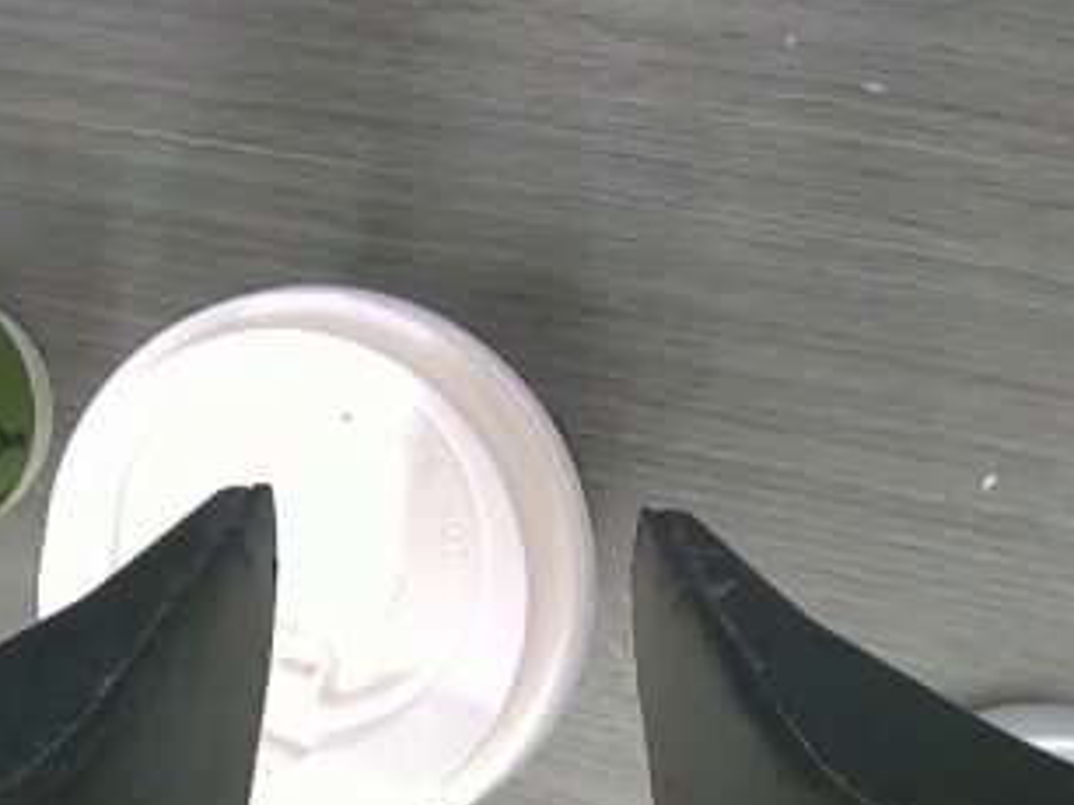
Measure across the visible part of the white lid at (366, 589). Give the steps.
Physical size ~ 8.8 cm
Edges: (143, 347), (523, 759)
Size in the image = sqrt((523 - 143)**2 + (759 - 347)**2) = 560 px
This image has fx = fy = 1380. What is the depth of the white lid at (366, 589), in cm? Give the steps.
Distance = focal length * physical size / size in the image = 1380 * 8.8 / 560 = 21.7 cm
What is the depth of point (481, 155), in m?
0.324
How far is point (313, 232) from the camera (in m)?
0.334
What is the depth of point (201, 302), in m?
0.340
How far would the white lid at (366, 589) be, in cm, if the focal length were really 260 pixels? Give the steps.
Distance = focal length * physical size / size in the image = 260 * 8.8 / 560 = 4.1 cm
